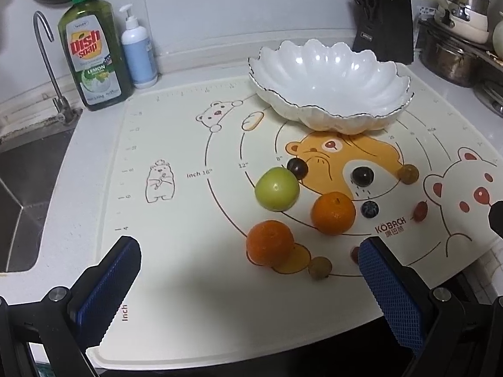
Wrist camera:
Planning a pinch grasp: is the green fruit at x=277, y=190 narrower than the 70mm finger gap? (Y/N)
Y
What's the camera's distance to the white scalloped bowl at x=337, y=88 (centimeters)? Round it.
Estimated at 49cm.
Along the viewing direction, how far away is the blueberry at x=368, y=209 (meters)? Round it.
It's 0.28m away.
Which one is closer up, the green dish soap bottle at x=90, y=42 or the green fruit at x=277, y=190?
The green fruit is closer.
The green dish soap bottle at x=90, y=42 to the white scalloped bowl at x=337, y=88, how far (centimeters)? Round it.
Just about 48cm.
